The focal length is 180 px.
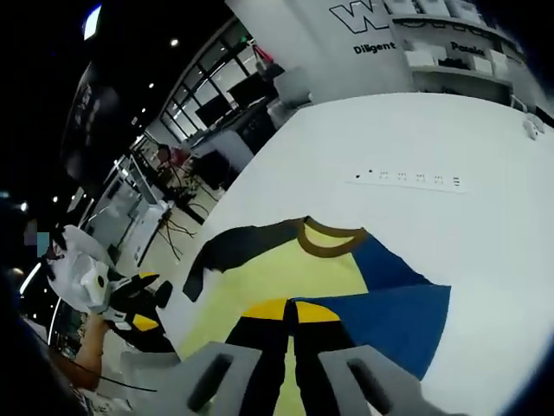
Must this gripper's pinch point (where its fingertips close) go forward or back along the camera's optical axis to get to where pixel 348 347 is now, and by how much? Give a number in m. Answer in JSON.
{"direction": "back", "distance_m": 0.068}

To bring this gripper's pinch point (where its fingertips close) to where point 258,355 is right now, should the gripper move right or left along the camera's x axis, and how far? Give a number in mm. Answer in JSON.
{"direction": "left", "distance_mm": 23}

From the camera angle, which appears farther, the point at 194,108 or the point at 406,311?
the point at 194,108

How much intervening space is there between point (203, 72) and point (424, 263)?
4869 mm

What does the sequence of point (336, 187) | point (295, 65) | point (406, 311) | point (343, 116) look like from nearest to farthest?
point (406, 311), point (336, 187), point (343, 116), point (295, 65)

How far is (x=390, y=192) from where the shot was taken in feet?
1.051

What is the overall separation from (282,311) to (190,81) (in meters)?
5.342

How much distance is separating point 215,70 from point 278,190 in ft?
13.996

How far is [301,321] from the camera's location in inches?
3.25

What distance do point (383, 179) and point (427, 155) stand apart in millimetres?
143

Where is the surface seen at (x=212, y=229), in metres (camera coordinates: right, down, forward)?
(-0.244, 0.038, 0.556)

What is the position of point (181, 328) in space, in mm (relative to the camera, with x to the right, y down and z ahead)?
(-281, 291, 356)

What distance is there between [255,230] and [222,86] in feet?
14.213

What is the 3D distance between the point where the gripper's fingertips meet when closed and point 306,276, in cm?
17.9

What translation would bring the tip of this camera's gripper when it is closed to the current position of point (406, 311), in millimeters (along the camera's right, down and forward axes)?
(138, 63, 44)

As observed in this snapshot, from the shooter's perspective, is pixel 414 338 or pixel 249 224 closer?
pixel 414 338

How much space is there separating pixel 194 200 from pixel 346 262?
3.500m

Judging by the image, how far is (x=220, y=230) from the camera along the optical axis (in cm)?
52.5

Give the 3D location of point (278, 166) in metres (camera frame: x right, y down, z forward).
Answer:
(-0.032, -0.168, 0.591)

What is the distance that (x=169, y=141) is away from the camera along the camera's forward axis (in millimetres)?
5102

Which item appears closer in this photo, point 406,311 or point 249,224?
point 406,311

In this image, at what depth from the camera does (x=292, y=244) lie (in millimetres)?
358

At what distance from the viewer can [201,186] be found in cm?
329.7

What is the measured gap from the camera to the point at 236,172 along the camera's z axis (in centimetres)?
247.4

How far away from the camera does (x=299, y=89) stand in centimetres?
180.5

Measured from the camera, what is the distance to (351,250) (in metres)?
0.287

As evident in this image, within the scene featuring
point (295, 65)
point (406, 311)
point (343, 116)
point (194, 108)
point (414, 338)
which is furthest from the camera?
point (194, 108)
